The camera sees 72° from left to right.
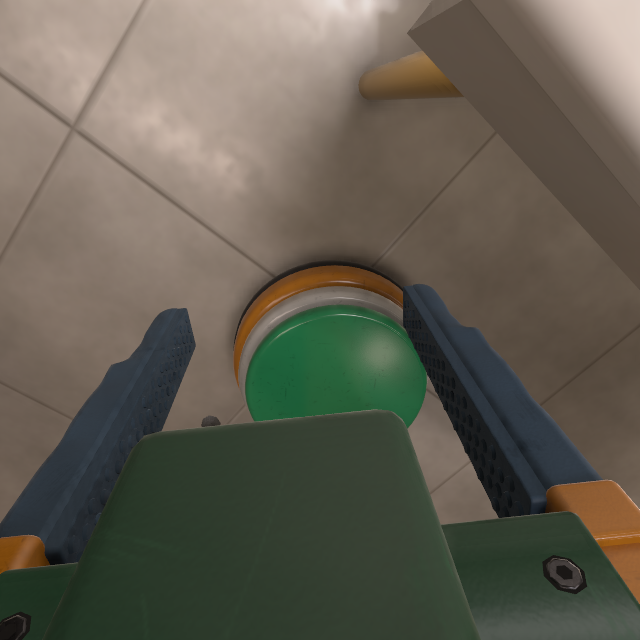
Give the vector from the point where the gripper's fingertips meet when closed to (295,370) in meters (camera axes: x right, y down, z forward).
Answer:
(-0.037, 0.095, 0.639)

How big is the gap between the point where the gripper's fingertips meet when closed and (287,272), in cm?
72.4

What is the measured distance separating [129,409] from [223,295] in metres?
0.86

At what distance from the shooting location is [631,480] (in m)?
1.28

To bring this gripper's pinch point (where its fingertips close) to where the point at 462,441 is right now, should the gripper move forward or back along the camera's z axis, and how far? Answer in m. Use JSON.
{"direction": "back", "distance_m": 0.057}

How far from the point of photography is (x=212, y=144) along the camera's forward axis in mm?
813

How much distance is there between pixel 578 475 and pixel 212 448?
0.221ft

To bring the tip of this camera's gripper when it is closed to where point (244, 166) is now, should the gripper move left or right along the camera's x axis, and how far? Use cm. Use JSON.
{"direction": "left", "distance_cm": 13.5}

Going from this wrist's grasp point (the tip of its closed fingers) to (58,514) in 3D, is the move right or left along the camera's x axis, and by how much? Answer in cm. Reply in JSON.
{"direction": "left", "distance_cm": 4.0}

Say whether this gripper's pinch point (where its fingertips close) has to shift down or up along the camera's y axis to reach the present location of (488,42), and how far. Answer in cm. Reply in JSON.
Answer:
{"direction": "up", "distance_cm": 9.3}

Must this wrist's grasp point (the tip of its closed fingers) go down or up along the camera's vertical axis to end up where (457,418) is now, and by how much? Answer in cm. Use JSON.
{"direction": "down", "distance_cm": 2.7}

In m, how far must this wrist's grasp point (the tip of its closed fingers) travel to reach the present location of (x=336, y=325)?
0.60

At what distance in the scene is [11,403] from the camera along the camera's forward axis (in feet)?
3.41

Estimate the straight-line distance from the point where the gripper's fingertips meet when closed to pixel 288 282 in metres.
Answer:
0.68

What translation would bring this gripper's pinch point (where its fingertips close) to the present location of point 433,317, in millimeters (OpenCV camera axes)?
(45, 1, -29)

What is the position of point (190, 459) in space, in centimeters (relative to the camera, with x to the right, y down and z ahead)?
(-1.3, 1.4, 4.5)

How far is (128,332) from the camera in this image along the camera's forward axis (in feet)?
3.20

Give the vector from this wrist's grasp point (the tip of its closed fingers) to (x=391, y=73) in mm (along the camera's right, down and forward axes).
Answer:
(95, -297, 362)

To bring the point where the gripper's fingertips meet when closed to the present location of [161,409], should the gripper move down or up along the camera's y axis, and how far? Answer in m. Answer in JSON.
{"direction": "down", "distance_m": 0.027}

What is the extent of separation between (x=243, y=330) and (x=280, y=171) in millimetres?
316
